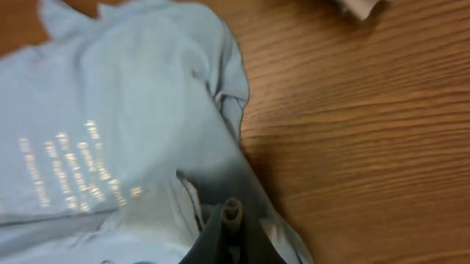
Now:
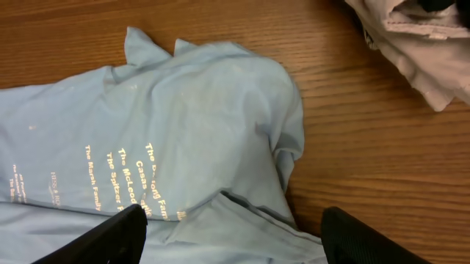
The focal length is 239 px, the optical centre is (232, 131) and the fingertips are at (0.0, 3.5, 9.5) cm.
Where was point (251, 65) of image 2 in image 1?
[177, 12]
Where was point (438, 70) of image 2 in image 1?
out of view
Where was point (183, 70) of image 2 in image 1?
[108, 31]
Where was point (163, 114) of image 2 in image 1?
[97, 84]
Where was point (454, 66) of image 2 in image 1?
out of view
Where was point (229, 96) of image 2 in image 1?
[160, 48]
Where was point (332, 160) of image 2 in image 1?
[280, 100]
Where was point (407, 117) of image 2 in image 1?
[344, 42]
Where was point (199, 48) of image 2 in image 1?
[119, 7]
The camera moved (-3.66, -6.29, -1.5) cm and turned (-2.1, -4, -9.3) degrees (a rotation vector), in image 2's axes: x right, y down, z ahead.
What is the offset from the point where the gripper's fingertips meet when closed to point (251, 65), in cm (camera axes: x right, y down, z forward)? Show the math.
Same point in image 1: (177, 12)
Lens distortion: small
Corrected for the turn = (177, 12) rotated by (2.1, 4, 9.3) degrees = (214, -4)
Shift in y = -4 - 65 = -69 px
Pixels from centre = -4 - 131 = -135 px
Depth = (focal length · move down - pixels from centre · move ahead) / shift = (239 · (-6.29) - (-135) · (-1.5)) / (-69) = (-1503.31 - 202.5) / (-69) = -1705.81 / (-69) = 24.7 cm
Right of the camera = (x - centre x) · depth / focal length = (251 - 232) · 24.7 / 239 = 2.0 cm
Down from the camera = (y - centre y) · depth / focal length = (65 - 131) · 24.7 / 239 = -6.8 cm
Offset = (right, down, depth) - fingertips = (2.0, -6.8, 24.7) - (0.0, 3.5, 9.5) = (2.0, -10.3, 15.2) cm
Between the fingers? no
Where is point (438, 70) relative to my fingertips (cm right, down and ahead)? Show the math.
Same point in image 1: out of view, so can't triangulate
Estimated depth ≈ 16.9 cm
Right of the camera = (x - centre x) · depth / focal length = (438 - 232) · 16.9 / 239 = 14.6 cm
Down from the camera = (y - centre y) · depth / focal length = (70 - 131) · 16.9 / 239 = -4.3 cm
Offset = (right, down, depth) - fingertips = (14.6, -4.3, 16.9) - (0.0, 3.5, 9.5) = (14.6, -7.8, 7.4) cm
Between the fingers? no
